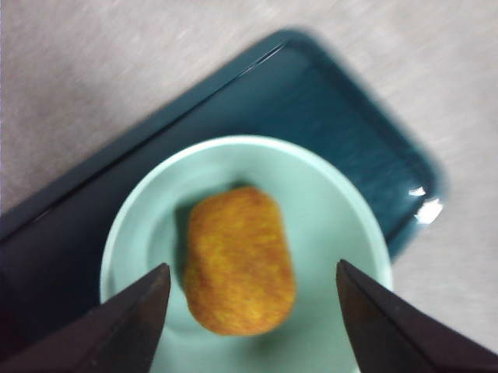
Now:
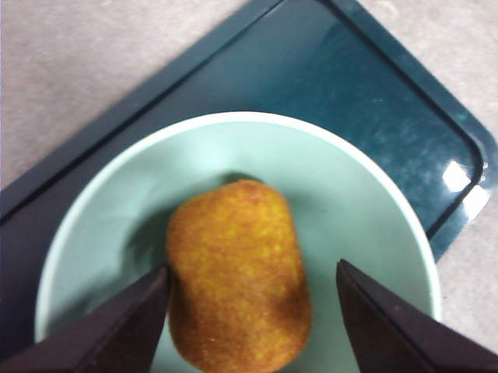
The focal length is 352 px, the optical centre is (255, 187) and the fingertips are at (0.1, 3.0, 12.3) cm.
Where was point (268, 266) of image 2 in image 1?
[266, 249]
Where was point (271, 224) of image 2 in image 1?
[269, 219]
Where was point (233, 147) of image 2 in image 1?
[238, 161]
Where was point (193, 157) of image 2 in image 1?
[209, 168]
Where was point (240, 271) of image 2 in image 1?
[245, 252]
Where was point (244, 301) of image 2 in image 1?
[248, 274]
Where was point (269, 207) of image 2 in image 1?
[268, 207]
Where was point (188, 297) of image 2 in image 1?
[206, 269]
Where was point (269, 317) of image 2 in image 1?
[266, 287]
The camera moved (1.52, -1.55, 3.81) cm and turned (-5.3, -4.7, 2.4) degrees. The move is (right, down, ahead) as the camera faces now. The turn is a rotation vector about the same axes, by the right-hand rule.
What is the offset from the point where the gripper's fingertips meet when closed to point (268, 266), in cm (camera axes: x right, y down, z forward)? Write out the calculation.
In image 1: (266, 249)
Lens distortion: small
With the camera's turn undone = (266, 249) rotated by (5.3, 4.7, -2.4) degrees = (297, 215)
Disparity in y = 215 − 266 = -51 px
Pixels from centre = 215 − 187 = 28 px
Depth = (focal length × move down − pixels from centre × move ahead) / disparity = (352 × (-1.55) − 28 × 3.81) / (-51) = (-545.6 − 106.68) / (-51) = -652.28 / (-51) = 12.8 cm
Right of the camera = (x − centre x) × depth / focal length = (268 − 255) × 12.8 / 352 = 0.5 cm
Down from the camera = (y − centre y) × depth / focal length = (266 − 187) × 12.8 / 352 = 2.9 cm
From the fingertips = (right, down, depth) − fingertips = (0.5, 2.9, 12.8) − (0.1, 3.0, 12.3) = (0.4, -0.1, 0.5) cm
Between the fingers? yes
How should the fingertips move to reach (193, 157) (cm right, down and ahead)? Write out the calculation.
In image 1: (209, 168)
Lens distortion: small
With the camera's turn undone = (209, 168) rotated by (5.3, 4.7, -2.4) degrees = (236, 137)
Disparity in x = 236 − 193 = 43 px
Pixels from centre = 236 − 255 = -19 px
Depth = (focal length × move right − pixels from centre × move ahead) / disparity = (352 × 1.52 − (-19) × 3.81) / 43 = (535.04 − (-72.39)) / 43 = 607.43 / 43 = 14.1 cm
Right of the camera = (x − centre x) × depth / focal length = (193 − 255) × 14.1 / 352 = -2.5 cm
Down from the camera = (y − centre y) × depth / focal length = (157 − 187) × 14.1 / 352 = -1.2 cm
From the fingertips = (right, down, depth) − fingertips = (-2.5, -1.2, 14.1) − (0.1, 3.0, 12.3) = (-2.6, -4.2, 1.8) cm
Between the fingers? no
